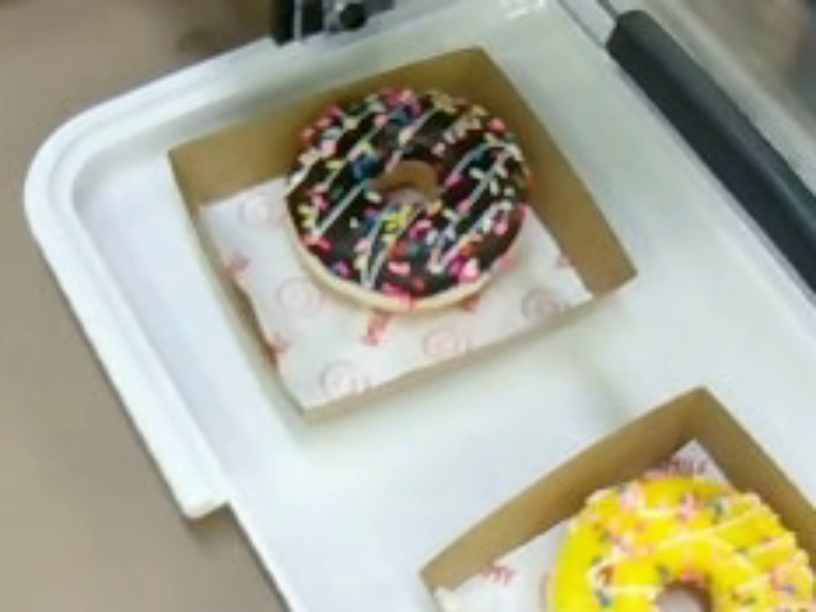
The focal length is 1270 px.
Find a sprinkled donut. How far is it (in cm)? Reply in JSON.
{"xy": [411, 187], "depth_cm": 48.0}
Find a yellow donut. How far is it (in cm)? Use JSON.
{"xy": [660, 536], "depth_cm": 41.9}
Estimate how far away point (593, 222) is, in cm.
48.0
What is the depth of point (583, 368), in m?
0.48
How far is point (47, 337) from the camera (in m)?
0.48
